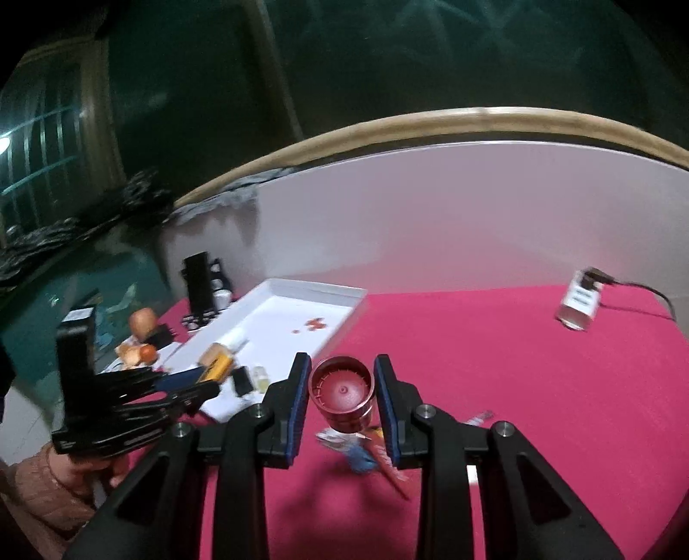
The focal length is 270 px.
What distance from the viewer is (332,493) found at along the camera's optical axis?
199 millimetres

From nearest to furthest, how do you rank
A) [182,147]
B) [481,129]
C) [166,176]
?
[481,129], [182,147], [166,176]

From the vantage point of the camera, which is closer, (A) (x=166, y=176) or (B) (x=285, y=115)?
(B) (x=285, y=115)

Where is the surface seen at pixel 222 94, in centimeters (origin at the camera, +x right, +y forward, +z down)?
(-30.5, 49.2, -50.2)

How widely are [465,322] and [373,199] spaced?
240mm

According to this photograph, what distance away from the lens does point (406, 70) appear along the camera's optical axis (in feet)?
1.357

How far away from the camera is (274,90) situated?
1.460ft

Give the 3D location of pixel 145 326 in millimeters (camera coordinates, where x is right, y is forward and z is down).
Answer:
(-474, 508, 88)

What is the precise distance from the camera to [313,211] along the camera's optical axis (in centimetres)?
45.6

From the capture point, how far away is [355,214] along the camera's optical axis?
1.426ft

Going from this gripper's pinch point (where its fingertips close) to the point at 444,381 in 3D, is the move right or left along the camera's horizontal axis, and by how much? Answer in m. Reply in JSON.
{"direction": "right", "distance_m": 0.120}

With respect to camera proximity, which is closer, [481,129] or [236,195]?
[481,129]

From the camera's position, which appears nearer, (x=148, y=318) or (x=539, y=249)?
(x=539, y=249)

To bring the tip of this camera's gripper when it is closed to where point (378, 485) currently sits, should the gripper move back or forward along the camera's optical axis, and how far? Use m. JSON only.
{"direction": "forward", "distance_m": 0.067}

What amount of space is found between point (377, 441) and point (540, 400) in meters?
0.185

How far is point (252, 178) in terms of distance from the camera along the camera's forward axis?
470 mm

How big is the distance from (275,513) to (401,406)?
221mm

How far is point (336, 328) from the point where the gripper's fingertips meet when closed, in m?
0.240

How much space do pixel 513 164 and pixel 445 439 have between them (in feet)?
1.321

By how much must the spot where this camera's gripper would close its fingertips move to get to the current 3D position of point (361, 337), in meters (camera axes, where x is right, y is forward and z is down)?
(0.030, 0.270, 0.036)

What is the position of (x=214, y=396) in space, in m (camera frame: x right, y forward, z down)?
(-0.118, 0.212, 0.099)

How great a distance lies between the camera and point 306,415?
29.3 centimetres

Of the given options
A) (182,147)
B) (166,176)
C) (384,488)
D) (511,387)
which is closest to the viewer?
(384,488)

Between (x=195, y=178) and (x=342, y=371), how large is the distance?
0.760 metres

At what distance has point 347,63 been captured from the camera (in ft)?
1.411

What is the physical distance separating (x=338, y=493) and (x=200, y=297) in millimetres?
479

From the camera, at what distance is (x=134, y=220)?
555mm
